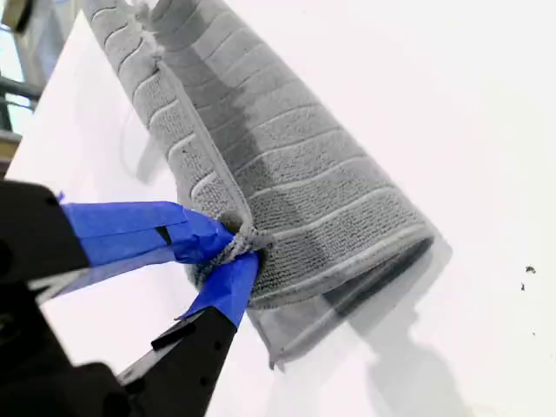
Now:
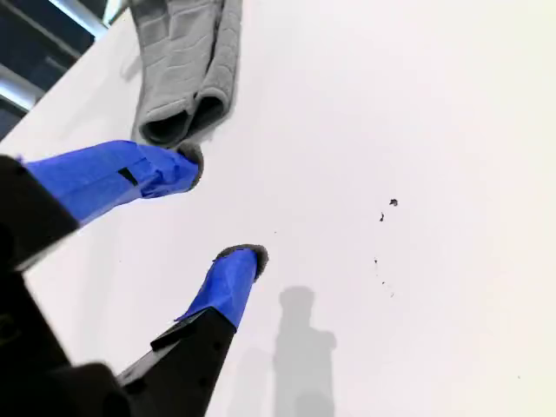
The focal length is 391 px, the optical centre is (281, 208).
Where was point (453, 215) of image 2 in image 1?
out of view
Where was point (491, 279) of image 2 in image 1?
out of view
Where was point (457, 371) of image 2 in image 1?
out of view
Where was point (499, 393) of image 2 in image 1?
out of view
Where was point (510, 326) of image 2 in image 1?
out of view
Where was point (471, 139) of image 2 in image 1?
out of view
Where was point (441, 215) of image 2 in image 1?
out of view
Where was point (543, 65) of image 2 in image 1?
out of view
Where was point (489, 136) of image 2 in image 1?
out of view
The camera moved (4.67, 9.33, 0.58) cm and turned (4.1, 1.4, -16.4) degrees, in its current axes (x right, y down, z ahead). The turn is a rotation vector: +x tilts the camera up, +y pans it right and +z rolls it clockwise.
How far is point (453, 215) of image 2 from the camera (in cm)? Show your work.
In image 1: out of view, so can't triangulate
Depth by eye ≈ 13.1 cm
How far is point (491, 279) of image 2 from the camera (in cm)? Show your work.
In image 1: out of view, so can't triangulate
Depth by eye ≈ 11.9 cm
